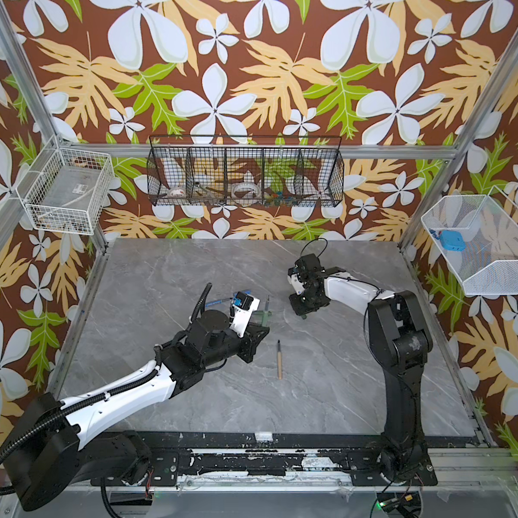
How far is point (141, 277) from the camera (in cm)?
113.2
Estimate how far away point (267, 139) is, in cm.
93.5
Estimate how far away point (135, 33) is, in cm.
73.8
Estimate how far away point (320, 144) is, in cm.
95.1
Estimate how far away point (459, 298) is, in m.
0.96
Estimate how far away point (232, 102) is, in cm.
85.6
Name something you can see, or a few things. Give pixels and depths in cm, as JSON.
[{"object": "white mesh basket", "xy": [493, 247], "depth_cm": 82.4}, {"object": "black base rail", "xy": [182, 459], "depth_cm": 77.2}, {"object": "blue object in basket", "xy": [453, 240], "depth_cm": 87.2}, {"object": "black wire basket", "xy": [190, 170], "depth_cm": 98.6}, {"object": "white wire basket", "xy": [66, 190], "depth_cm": 87.4}]
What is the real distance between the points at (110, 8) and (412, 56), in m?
0.71
